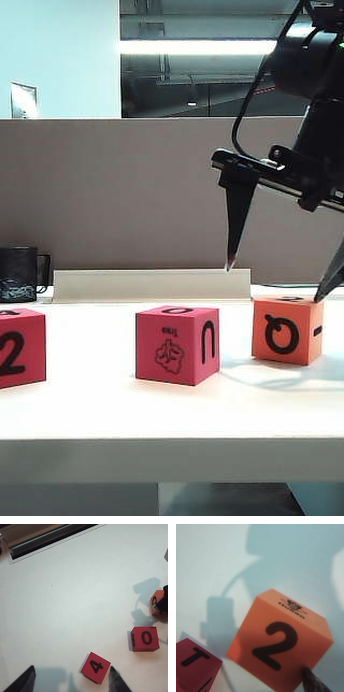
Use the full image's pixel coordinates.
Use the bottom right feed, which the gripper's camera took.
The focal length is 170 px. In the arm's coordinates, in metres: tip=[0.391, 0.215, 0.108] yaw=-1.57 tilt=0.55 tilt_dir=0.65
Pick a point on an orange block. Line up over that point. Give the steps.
Orange block: pixel (279, 642)
Spot straight below the gripper: (250, 655)
Error right in the image ≈ 0.020 m
Error up in the image ≈ 0.013 m
Image right, in the arm's axes = (cos(yaw), sin(yaw)) = (cos(-1.57), sin(-1.57)) = (0.001, -1.000)
Image up, in the arm's axes = (-sin(yaw), cos(yaw)) = (1.000, 0.001)
Move = error right * image right + error up * image up = 0.020 * (0.001, -1.000) + 0.013 * (1.000, 0.001) = (0.013, -0.020) m
Goal = tip + move = (0.391, 0.215) + (0.013, -0.020) = (0.404, 0.195) m
Length of the move = sqrt(0.013^2 + (-0.020)^2) = 0.024 m
Lined up to begin with (within 0.02 m)? 0.024 >= 0.02, so no
